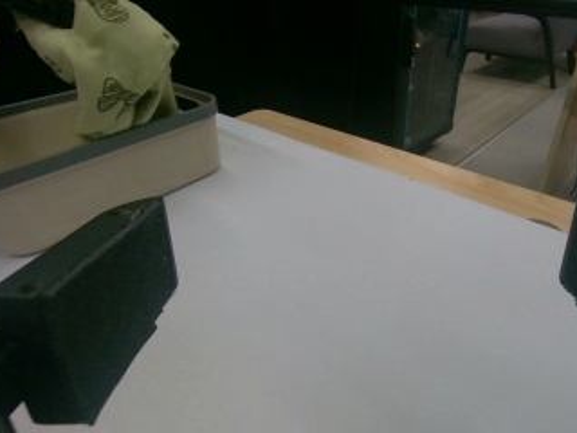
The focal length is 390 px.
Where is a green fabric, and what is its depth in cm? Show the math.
Position in the image: (109, 55)
Opposite edges: (59, 76), (173, 40)
Span in pixels = √((173 − 59)² + (76 − 40)²) = 120 px
Physical span ≈ 10.1 cm
Distance = focal length × physical span / span in pixels = 390 × 10.1 / 120 = 32.8 cm
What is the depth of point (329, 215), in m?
0.428
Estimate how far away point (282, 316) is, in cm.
30.9
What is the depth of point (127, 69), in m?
0.346
